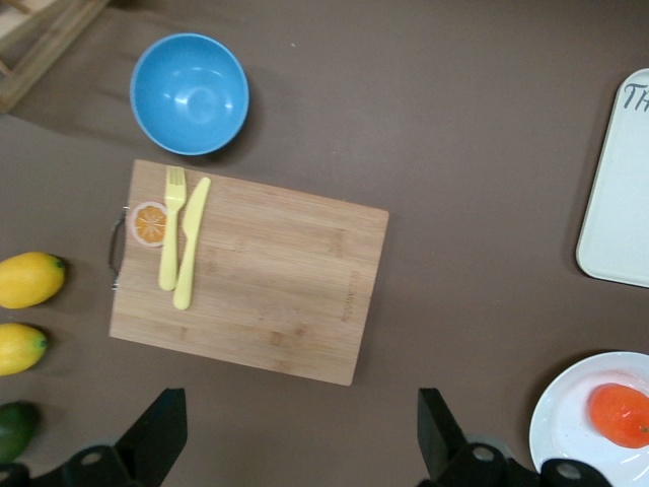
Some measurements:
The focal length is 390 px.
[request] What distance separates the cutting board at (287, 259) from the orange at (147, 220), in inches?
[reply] about 7 in
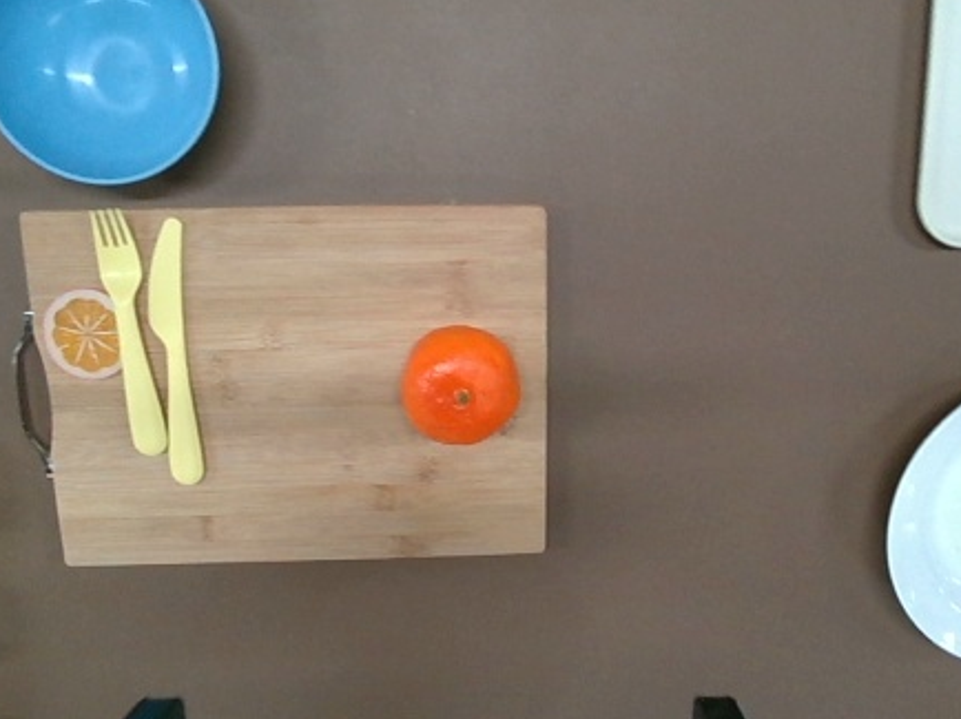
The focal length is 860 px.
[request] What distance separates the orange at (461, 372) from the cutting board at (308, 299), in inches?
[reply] about 5 in
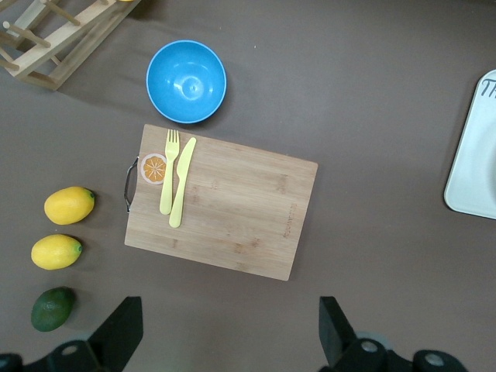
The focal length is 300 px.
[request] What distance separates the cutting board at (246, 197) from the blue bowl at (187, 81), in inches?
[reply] about 9 in
